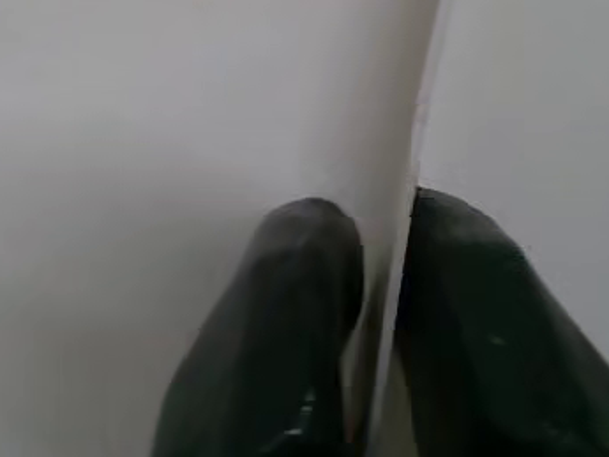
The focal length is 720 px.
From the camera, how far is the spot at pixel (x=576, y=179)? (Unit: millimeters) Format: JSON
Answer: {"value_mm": 115}
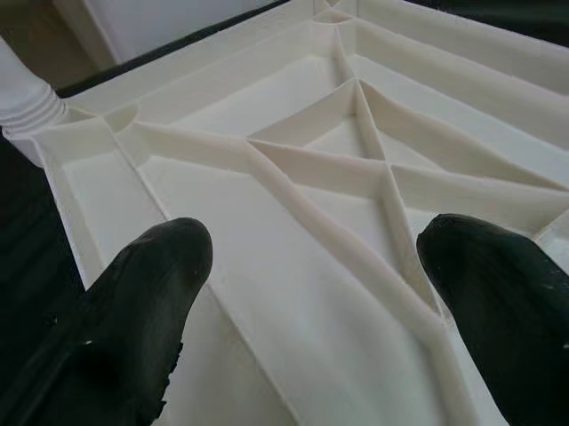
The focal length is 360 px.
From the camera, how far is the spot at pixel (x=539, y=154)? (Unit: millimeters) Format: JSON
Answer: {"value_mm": 202}
